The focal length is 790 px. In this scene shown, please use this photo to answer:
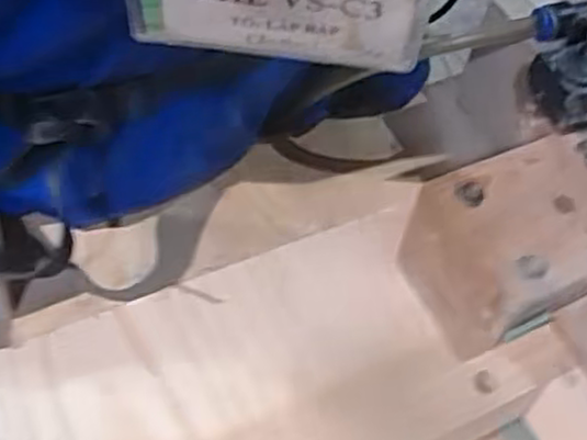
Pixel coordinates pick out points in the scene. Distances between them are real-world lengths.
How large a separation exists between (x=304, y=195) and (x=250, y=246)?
45mm

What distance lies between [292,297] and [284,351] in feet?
0.094

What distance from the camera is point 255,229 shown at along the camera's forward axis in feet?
1.394

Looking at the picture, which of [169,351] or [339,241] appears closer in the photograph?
[169,351]

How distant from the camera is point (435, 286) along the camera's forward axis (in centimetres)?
36.6

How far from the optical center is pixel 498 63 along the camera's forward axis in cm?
43.4

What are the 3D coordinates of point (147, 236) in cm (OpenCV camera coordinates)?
(-7.7, 0.9, 41.4)

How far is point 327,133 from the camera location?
18.58 inches

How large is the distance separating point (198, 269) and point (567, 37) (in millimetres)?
224

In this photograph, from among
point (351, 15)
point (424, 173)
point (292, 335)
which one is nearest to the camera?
point (351, 15)

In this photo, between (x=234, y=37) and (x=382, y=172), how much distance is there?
199 mm

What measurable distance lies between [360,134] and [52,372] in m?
0.224

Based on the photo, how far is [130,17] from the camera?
0.268 metres

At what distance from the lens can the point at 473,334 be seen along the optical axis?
1.143 feet

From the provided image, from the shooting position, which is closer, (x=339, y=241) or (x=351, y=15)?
(x=351, y=15)

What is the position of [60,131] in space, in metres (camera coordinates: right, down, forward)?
(-0.103, -0.039, 0.345)

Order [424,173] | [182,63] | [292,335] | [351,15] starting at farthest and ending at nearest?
[424,173], [292,335], [182,63], [351,15]

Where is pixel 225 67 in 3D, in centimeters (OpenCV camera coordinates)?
(-3.2, -7.2, 36.9)

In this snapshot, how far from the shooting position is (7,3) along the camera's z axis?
26.4cm

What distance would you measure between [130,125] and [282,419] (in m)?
0.157

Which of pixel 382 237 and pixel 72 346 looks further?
pixel 382 237

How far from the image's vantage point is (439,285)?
0.362 metres

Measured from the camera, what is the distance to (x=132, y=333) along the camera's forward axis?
1.219ft
